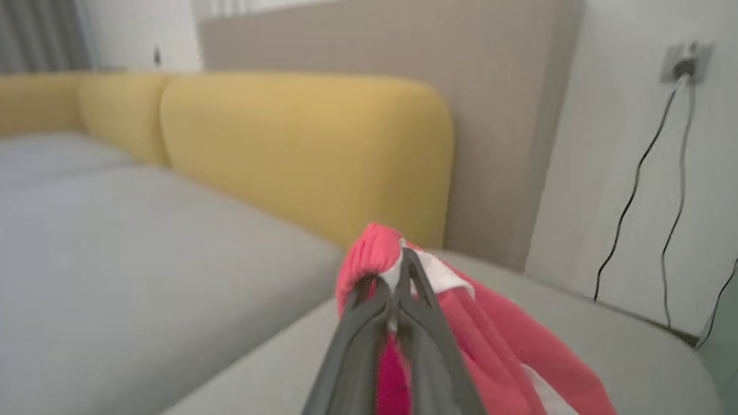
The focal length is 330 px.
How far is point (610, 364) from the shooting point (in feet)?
1.220

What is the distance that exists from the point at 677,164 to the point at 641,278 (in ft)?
1.116

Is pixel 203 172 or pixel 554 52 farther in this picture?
pixel 203 172

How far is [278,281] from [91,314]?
10.75 inches

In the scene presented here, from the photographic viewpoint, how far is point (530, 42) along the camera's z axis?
2.335ft

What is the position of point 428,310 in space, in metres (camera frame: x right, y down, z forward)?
(0.015, 0.025, 0.079)

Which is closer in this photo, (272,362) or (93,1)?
(272,362)

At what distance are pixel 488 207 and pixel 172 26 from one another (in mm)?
1782

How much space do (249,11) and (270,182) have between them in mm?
1135

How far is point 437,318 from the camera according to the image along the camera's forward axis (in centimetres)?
7.6

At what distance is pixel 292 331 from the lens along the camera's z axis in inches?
17.46

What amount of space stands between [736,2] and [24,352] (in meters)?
1.421

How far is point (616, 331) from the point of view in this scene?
1.423 ft

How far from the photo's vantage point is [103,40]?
2.471 meters

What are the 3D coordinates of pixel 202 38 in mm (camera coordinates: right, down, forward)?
(-760, -772, 1589)

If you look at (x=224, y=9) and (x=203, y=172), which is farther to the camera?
(x=224, y=9)

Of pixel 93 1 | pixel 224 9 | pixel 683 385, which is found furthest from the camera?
pixel 93 1

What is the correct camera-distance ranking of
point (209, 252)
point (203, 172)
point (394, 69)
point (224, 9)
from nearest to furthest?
point (209, 252) → point (394, 69) → point (203, 172) → point (224, 9)

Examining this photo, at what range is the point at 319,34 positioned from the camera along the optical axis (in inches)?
43.96

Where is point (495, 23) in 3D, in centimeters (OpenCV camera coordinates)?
(28.7, -41.5, 74.9)

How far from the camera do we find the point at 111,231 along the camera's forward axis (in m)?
0.727

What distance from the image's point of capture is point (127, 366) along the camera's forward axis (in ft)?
1.397

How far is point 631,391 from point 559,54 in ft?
2.388
